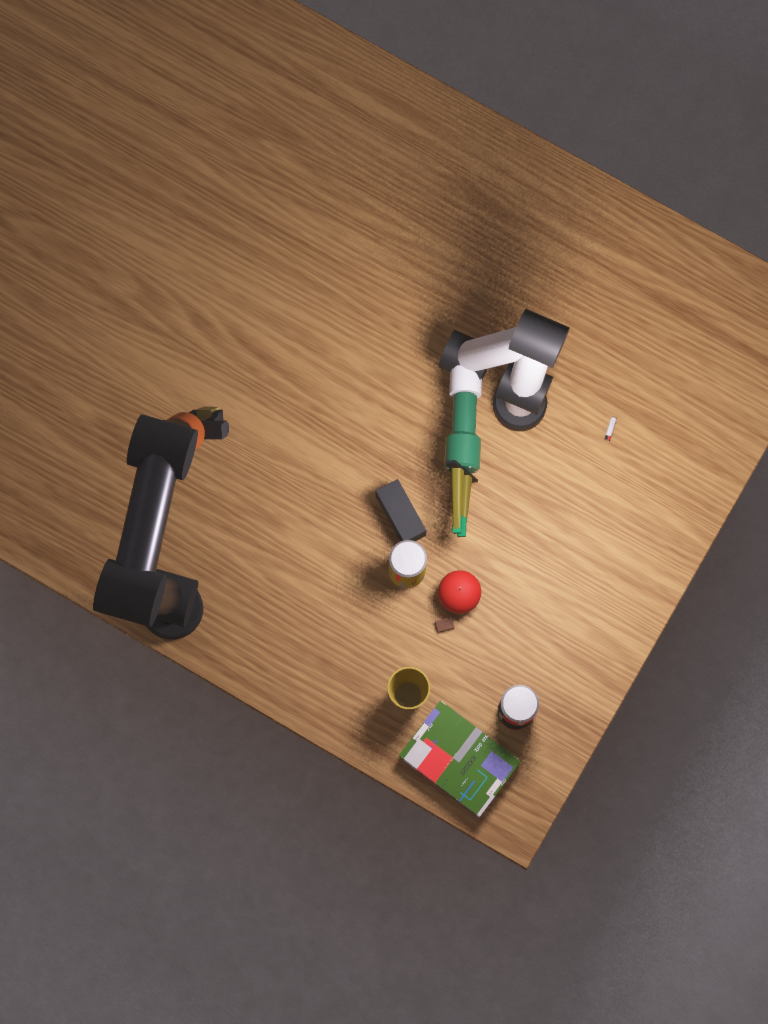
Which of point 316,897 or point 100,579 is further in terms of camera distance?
point 316,897

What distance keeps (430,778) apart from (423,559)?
0.383 meters

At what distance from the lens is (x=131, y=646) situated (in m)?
4.839

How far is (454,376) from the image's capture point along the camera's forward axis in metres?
4.153

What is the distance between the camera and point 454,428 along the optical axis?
413.5 cm

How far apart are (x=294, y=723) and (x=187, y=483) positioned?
0.476 m

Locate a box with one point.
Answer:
[400,512]

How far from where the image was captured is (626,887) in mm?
4746

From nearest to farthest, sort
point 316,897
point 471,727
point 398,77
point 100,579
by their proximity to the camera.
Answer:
point 100,579 < point 471,727 < point 398,77 < point 316,897

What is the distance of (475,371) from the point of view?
414.8cm

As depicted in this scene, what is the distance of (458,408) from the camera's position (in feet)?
13.578

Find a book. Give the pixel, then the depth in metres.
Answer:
(459, 758), 4.081 metres

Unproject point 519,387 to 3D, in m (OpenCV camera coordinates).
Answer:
(0.235, -0.216, 4.043)

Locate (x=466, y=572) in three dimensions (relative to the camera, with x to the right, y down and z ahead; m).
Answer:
(0.146, 0.107, 4.129)

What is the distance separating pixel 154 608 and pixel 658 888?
1592 millimetres

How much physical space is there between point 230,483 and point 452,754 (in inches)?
24.91

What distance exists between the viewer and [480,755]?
13.395ft

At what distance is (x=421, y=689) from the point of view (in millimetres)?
4119

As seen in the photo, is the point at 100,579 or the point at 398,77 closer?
the point at 100,579
